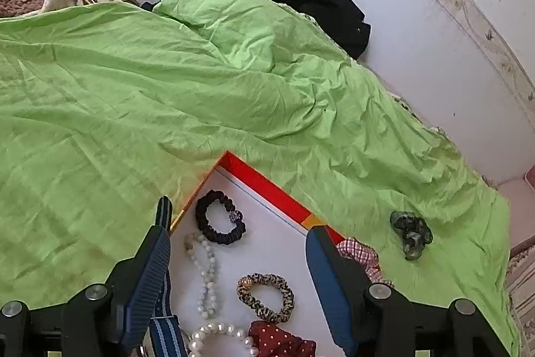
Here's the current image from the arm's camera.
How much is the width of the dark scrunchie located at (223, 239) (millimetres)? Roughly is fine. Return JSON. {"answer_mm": 54}
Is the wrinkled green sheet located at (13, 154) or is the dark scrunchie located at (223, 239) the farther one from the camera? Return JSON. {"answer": "dark scrunchie"}
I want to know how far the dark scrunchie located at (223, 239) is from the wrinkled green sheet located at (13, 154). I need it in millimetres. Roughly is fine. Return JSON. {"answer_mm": 198}
